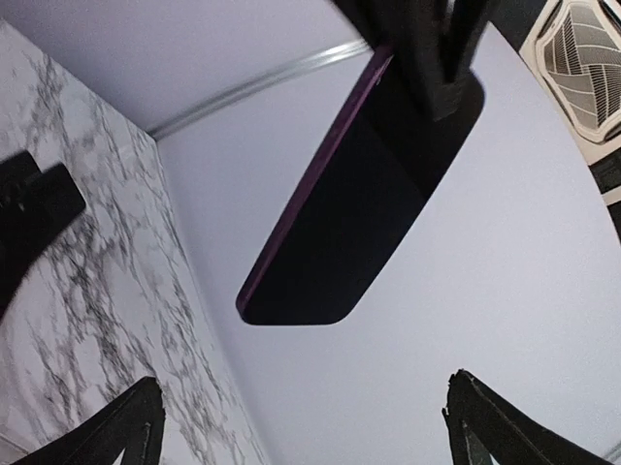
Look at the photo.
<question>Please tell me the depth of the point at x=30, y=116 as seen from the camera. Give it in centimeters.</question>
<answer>about 31.8cm</answer>
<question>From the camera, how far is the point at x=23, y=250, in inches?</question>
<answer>about 9.4in</answer>
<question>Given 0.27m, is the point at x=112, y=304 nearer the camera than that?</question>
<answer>no</answer>
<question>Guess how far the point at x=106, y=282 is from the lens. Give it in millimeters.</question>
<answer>about 362mm</answer>
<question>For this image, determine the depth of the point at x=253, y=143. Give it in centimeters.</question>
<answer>about 77.3cm</answer>
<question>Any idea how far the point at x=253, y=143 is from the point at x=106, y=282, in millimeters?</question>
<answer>about 508mm</answer>
